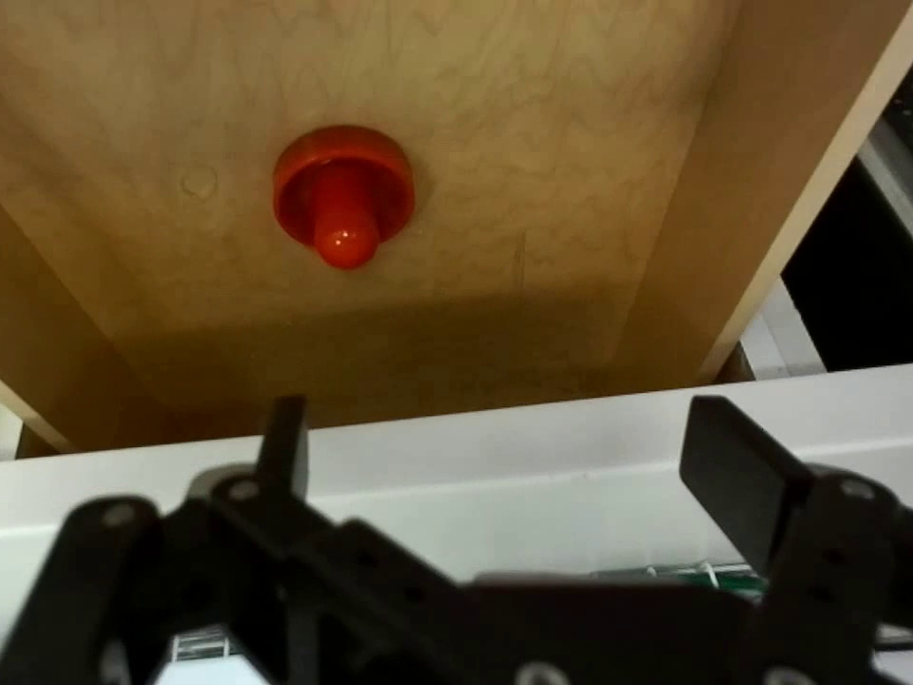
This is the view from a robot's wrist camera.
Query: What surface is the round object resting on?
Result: A wooden drawer bottom
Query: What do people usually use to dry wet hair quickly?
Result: A hair dryer
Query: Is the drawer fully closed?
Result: No, it's open.
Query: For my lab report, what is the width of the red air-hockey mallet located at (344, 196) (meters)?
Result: 0.075 metres
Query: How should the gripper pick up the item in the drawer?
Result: Close the fingers around its upright central knob and lift it straight up.
